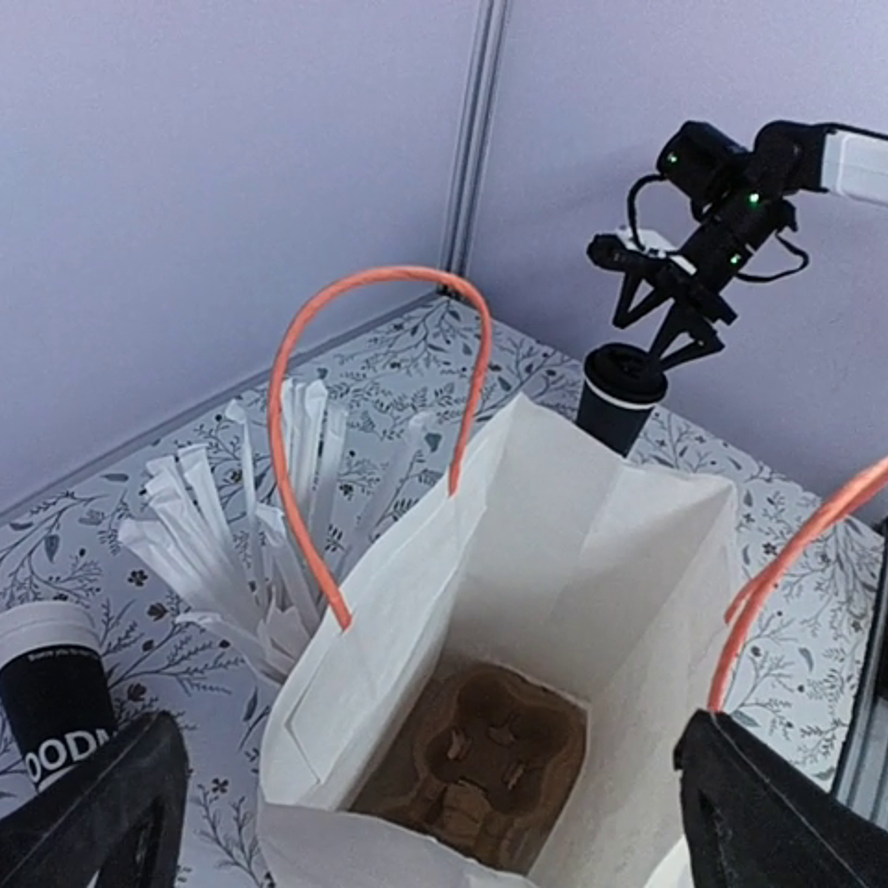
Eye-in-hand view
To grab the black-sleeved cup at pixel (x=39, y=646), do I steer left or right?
Left
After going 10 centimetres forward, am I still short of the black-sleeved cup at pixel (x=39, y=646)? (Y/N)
Y
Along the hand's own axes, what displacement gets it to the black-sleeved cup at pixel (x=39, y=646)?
Left: 25.1 centimetres, down: 17.8 centimetres, forward: 18.1 centimetres
